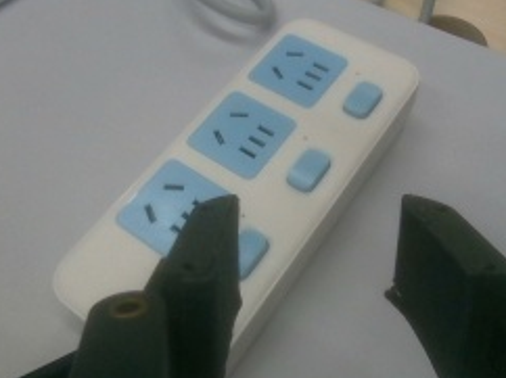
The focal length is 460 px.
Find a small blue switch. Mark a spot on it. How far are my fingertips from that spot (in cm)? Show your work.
Where the fingertips would meet: at (315, 226), depth ~ 11.2 cm
Small blue switch: at (308, 170), depth ~ 17.7 cm
Ahead = object depth - fingertip depth = 17.7 - 11.2 = 6.5 cm
Right of the fingertips ~ 0.2 cm
Down from the fingertips ~ -1.8 cm
Straight-line distance = sqrt(ahead**2 + right**2 + down**2) = sqrt(6.5**2 + 0.2**2 + (-1.8)**2) = 6.7 cm
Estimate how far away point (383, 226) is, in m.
0.199
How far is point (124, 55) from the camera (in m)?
0.252
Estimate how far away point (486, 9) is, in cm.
29.2
